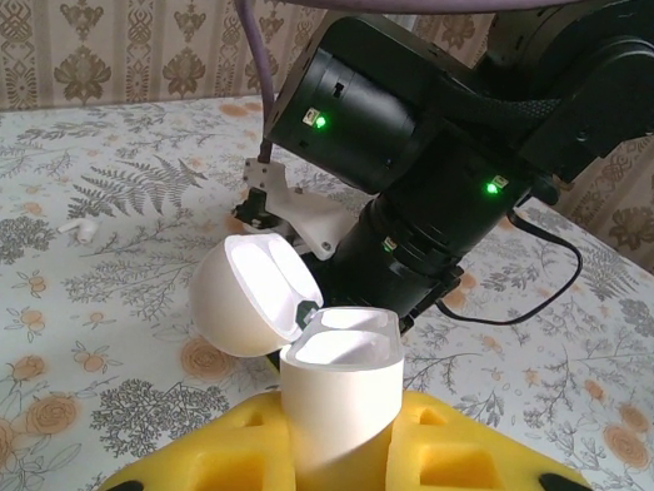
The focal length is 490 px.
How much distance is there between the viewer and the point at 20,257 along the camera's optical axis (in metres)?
0.388

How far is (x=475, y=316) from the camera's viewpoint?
1.622ft

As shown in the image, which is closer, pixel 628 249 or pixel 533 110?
pixel 533 110

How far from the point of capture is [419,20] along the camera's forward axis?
35.65 inches

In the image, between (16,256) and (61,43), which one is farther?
(61,43)

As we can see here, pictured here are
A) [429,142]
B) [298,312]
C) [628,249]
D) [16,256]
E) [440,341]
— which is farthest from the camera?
[628,249]

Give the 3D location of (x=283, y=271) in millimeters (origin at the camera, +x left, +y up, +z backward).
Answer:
(8, -5, -95)

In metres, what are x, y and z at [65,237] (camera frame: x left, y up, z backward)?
(0.226, 0.007, -0.420)

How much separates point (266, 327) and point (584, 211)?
32.35 inches

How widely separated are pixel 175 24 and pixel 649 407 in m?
0.710

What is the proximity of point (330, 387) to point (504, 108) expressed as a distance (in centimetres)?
15.8

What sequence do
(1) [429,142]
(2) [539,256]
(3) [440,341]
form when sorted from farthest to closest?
(2) [539,256] > (3) [440,341] > (1) [429,142]

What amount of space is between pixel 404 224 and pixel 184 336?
0.699 ft

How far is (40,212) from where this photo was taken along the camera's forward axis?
0.434 meters

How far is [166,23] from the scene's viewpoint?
0.642m

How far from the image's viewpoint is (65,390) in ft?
1.033

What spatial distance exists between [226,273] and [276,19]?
0.770m

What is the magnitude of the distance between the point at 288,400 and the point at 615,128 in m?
0.175

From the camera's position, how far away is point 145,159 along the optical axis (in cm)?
54.3

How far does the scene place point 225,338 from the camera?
3.22 inches

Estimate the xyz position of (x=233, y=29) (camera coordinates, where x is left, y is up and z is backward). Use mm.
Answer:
(133, 306, -688)

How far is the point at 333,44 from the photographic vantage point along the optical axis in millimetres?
195

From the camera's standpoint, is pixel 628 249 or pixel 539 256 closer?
pixel 539 256
